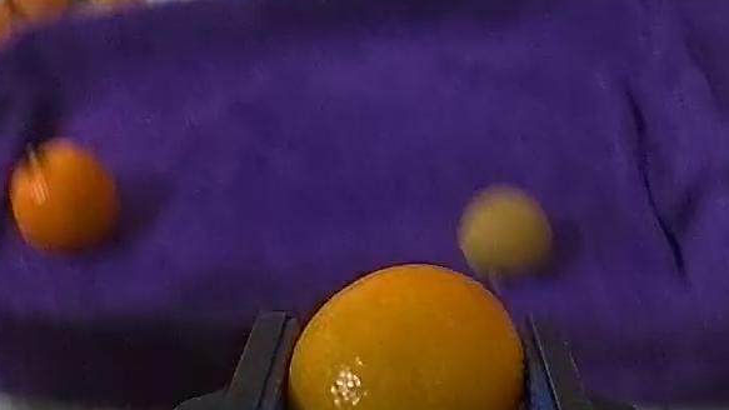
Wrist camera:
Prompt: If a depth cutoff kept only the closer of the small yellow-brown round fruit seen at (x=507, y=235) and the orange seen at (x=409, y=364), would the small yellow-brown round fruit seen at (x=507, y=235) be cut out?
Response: yes

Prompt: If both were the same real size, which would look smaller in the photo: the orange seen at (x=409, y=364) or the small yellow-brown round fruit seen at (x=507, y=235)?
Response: the small yellow-brown round fruit

